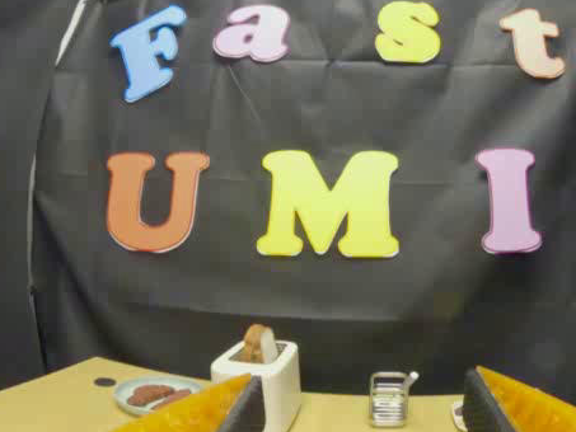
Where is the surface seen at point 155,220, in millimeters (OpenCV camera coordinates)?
(-374, 14, 1133)

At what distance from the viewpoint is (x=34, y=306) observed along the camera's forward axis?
1.195 meters

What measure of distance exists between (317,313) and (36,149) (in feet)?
3.780

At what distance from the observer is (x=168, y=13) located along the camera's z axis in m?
1.301

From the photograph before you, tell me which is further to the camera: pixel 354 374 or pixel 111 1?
pixel 111 1

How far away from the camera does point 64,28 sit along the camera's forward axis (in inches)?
52.61

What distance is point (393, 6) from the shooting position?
1.116m

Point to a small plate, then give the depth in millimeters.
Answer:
(149, 395), 783 millimeters

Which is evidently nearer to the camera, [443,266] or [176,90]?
[443,266]

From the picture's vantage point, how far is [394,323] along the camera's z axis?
928 mm

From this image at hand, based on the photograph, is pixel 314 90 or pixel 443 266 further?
pixel 314 90

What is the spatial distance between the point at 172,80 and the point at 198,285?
0.720 m

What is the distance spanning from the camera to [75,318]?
1.156 metres

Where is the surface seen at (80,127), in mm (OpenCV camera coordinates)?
(-719, -335, 1270)

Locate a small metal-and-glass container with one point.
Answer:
(388, 398)

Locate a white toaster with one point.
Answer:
(270, 379)

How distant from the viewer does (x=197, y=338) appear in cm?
102.7

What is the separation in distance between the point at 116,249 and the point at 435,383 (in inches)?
37.56

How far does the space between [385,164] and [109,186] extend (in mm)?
814

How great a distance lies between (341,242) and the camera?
998 millimetres
